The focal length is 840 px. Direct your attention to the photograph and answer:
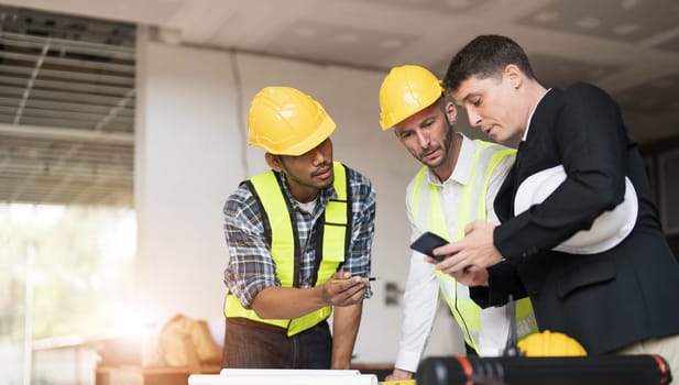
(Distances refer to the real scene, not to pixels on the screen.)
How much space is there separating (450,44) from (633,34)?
128 centimetres

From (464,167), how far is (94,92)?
576cm

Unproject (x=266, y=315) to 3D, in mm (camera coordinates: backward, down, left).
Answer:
(-2311, 339, 201)

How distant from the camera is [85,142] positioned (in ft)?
30.3

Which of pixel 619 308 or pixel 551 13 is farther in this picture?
pixel 551 13

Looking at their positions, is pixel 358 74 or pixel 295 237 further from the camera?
pixel 358 74

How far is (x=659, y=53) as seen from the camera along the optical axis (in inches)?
249

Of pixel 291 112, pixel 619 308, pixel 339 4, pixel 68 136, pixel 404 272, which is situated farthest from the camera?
pixel 68 136

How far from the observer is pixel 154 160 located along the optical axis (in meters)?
5.54

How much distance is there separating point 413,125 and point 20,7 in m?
3.83

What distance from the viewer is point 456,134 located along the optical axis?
2.50 metres

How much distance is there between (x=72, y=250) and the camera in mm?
17453

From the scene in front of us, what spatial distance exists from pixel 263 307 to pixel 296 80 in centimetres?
395

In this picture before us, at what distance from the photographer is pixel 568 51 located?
6148 mm

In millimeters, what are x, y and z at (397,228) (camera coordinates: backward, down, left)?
(-6250, 267, -436)

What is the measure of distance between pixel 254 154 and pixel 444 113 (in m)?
3.52

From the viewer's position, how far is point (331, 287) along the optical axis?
2.03 meters

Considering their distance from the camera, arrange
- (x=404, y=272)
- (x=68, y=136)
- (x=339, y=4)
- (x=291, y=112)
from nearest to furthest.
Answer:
(x=291, y=112)
(x=339, y=4)
(x=404, y=272)
(x=68, y=136)

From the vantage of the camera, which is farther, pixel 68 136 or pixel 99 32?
pixel 68 136

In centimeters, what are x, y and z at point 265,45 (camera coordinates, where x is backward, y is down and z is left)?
(-586, -103, 52)

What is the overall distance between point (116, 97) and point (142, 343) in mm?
3335

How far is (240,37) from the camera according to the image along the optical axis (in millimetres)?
5688

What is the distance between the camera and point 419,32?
5.66 m
